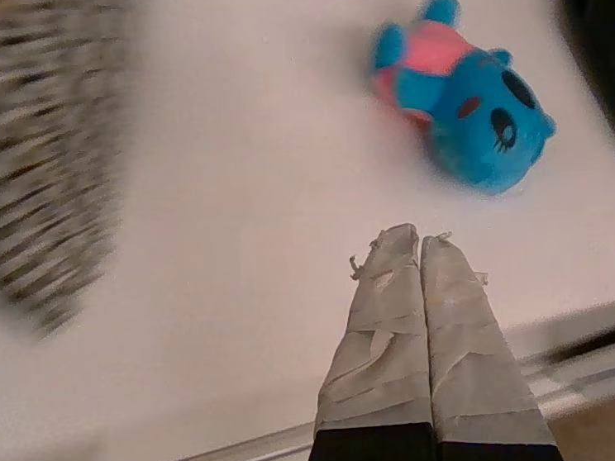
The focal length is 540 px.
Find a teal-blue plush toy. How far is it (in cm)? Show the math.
Location: (448, 81)
Edges: (405, 28), (528, 170)
Size in the image = √((528 − 405)² + (170 − 28)²) = 188 px
Physical size ≈ 15.7 cm
Depth = focal length × physical size ÷ size in the image = 540 × 15.7 ÷ 188 = 45.1 cm
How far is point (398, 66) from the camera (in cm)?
41.6
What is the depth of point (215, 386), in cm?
34.6
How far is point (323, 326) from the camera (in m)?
0.380
